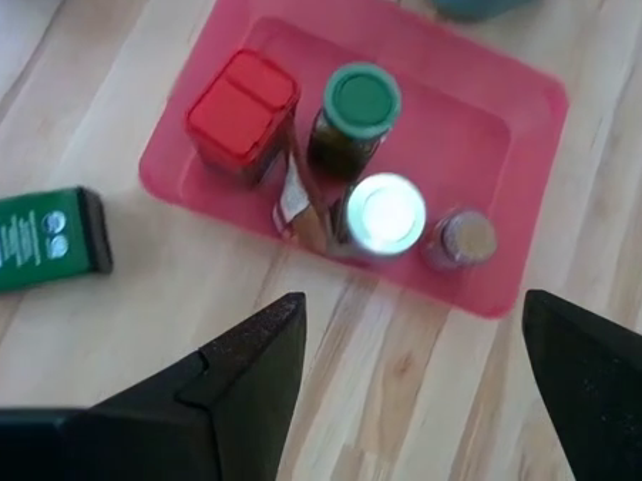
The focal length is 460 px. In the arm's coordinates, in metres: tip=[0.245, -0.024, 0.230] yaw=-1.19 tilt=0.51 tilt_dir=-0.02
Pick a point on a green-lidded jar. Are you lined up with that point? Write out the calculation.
Green-lidded jar: pixel (359, 111)
Spot straight below the gripper: (319, 292)
Error right in the picture ≈ 0.011 m
Error up in the picture ≈ 0.102 m
Picture right, in the arm's axes = (cos(yaw), sin(yaw)) = (cos(-1.19), sin(-1.19)) = (0.372, -0.928)
Picture up, in the arm's axes = (-sin(yaw), cos(yaw)) = (0.928, 0.372)
Move = error right · picture right + error up · picture up = 0.011 · (0.372, -0.928) + 0.102 · (0.928, 0.372) = (0.099, 0.028) m
New position = tip + move = (0.245, -0.024) + (0.099, 0.028) = (0.344, 0.004) m
Length of the move = √(0.099² + 0.028²) = 0.103 m
Lined up (within 0.02 m)? 0.103 ≥ 0.02, so no
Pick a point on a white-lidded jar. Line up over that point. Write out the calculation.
White-lidded jar: pixel (386, 212)
Spot straight below the gripper: (319, 292)
Error right in the picture ≈ 0.026 m
Error up in the picture ≈ 0.046 m
Picture right, in the arm's axes = (cos(yaw), sin(yaw)) = (cos(-1.19), sin(-1.19)) = (0.372, -0.928)
Picture up, in the arm's axes = (-sin(yaw), cos(yaw)) = (0.928, 0.372)
Move = error right · picture right + error up · picture up = 0.026 · (0.372, -0.928) + 0.046 · (0.928, 0.372) = (0.052, -0.007) m
New position = tip + move = (0.245, -0.024) + (0.052, -0.007) = (0.297, -0.031) m
Length of the move = √(0.052² + (-0.007)²) = 0.052 m
Lined up already (within 0.02 m)? 0.052 ≥ 0.02, so no
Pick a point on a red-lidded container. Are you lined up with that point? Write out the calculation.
Red-lidded container: pixel (242, 111)
Spot straight below the gripper: (319, 292)
Error right in the picture ≈ -0.054 m
Error up in the picture ≈ 0.107 m
Picture right, in the arm's axes = (cos(yaw), sin(yaw)) = (cos(-1.19), sin(-1.19)) = (0.372, -0.928)
Picture up, in the arm's axes = (-sin(yaw), cos(yaw)) = (0.928, 0.372)
Move = error right · picture right + error up · picture up = -0.054 · (0.372, -0.928) + 0.107 · (0.928, 0.372) = (0.079, 0.090) m
New position = tip + move = (0.245, -0.024) + (0.079, 0.090) = (0.324, 0.066) m
Length of the move = √(0.079² + 0.090²) = 0.120 m
Lined up (within 0.02 m)? 0.120 ≥ 0.02, so no
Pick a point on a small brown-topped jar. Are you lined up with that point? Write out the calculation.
Small brown-topped jar: pixel (464, 236)
Spot straight below the gripper: (319, 292)
Error right in the picture ≈ 0.093 m
Error up in the picture ≈ 0.039 m
Picture right, in the arm's axes = (cos(yaw), sin(yaw)) = (cos(-1.19), sin(-1.19)) = (0.372, -0.928)
Picture up, in the arm's axes = (-sin(yaw), cos(yaw)) = (0.928, 0.372)
Move = error right · picture right + error up · picture up = 0.093 · (0.372, -0.928) + 0.039 · (0.928, 0.372) = (0.071, -0.072) m
New position = tip + move = (0.245, -0.024) + (0.071, -0.072) = (0.316, -0.096) m
Length of the move = √(0.071² + (-0.072)²) = 0.101 m
Lined up (within 0.02 m)? 0.101 ≥ 0.02, so no
